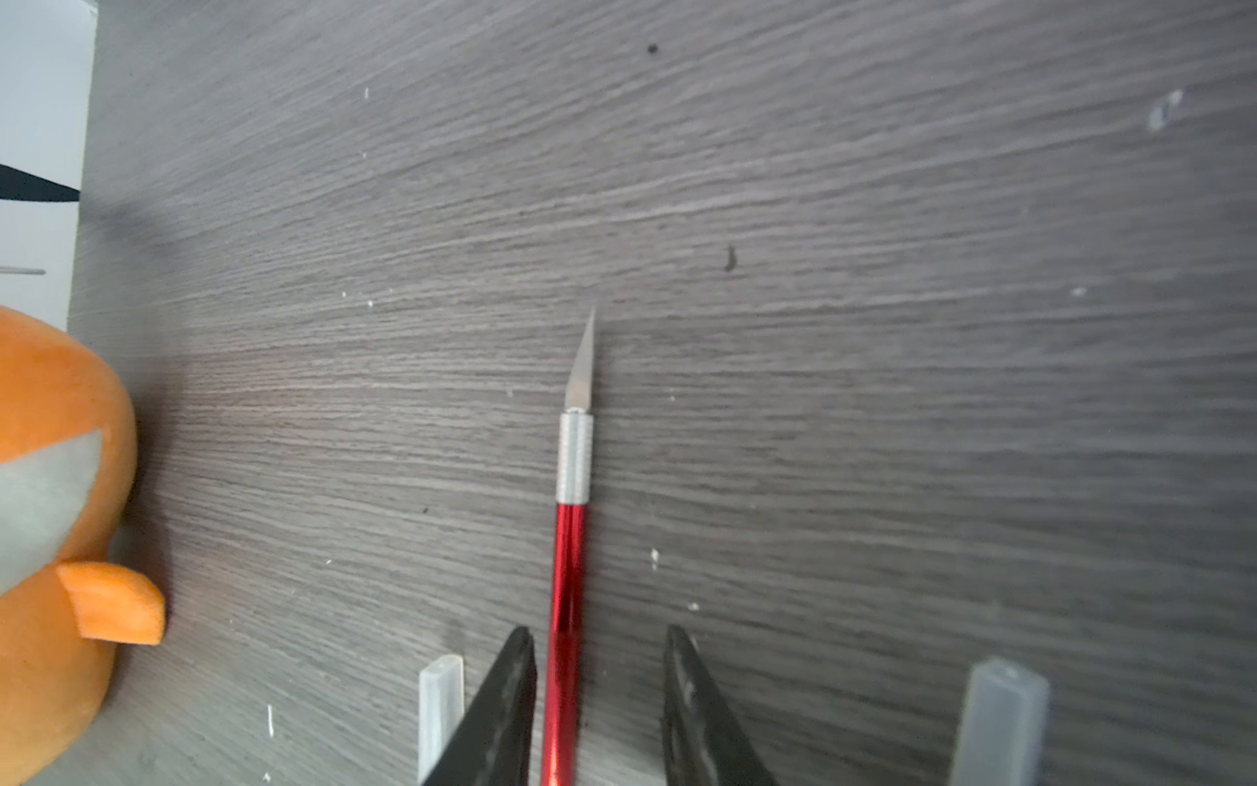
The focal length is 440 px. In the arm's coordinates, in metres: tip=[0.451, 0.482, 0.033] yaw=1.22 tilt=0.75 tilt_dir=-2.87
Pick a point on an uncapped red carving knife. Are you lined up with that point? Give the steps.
Uncapped red carving knife: at (570, 558)
Spot straight below the gripper: (623, 636)
Gap right in the image ≈ -0.010 m
Gap up in the image ≈ 0.016 m
Image right, in the arm's axes = (cos(yaw), sin(yaw)) = (cos(1.22), sin(1.22)) = (0.344, 0.939)
Image up, in the arm's axes = (-sin(yaw), cos(yaw)) = (-0.939, 0.344)
Move = gap right × image right + gap up × image up = -0.010 × (0.344, 0.939) + 0.016 × (-0.939, 0.344) = (-0.018, -0.004) m
Target = tip + move = (0.451, 0.482) + (-0.018, -0.004) = (0.433, 0.478) m
Length of the move = √((-0.018)² + (-0.004)²) = 0.018 m
Lined up (within 0.02 m)? 0.018 < 0.02, so yes
